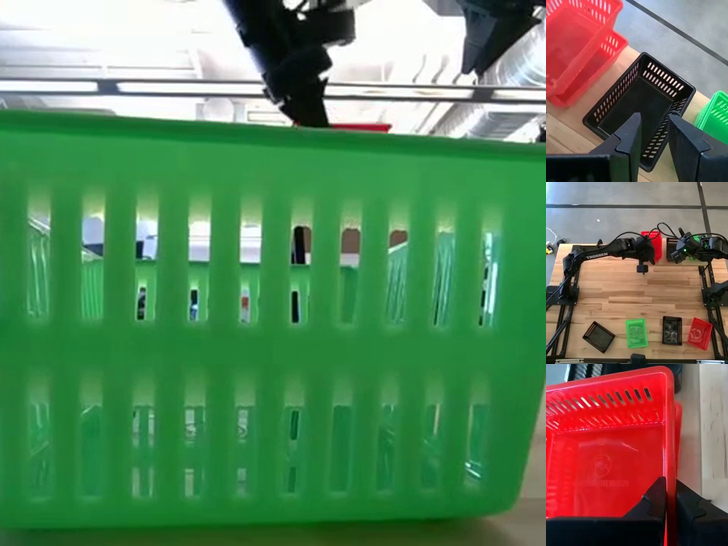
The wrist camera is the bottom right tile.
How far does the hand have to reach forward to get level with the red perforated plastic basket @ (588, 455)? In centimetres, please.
10.0 cm.
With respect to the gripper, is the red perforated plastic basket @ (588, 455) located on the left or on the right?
Left, as far as I can tell.
